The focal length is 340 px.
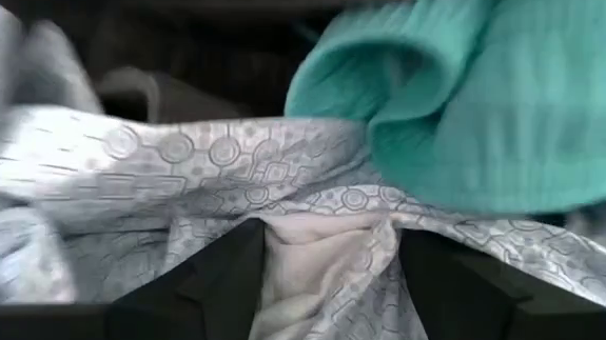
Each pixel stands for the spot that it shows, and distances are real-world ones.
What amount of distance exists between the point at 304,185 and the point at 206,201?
0.094 feet

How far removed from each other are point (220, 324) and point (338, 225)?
0.045 meters

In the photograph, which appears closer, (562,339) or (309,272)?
(562,339)

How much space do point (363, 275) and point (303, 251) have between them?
18mm

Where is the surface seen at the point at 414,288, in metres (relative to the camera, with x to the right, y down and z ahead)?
(0.031, 0.033, 0.094)

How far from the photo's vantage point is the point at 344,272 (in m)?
0.094

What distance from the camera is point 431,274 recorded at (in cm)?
8.4

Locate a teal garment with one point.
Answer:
(495, 100)

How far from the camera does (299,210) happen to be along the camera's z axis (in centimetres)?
9.8

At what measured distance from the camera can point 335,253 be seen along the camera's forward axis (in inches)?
3.77

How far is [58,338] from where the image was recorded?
0.034m

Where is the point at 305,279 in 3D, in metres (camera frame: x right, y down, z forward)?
(0.001, 0.031, 0.095)

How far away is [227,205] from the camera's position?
99 mm

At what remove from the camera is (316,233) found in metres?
0.096

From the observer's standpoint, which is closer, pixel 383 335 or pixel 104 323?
pixel 104 323

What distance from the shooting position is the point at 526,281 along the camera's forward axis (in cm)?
6.4

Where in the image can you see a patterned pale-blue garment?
[211,184]

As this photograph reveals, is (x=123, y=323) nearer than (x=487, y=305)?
Yes

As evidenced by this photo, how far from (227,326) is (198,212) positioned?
4.1cm
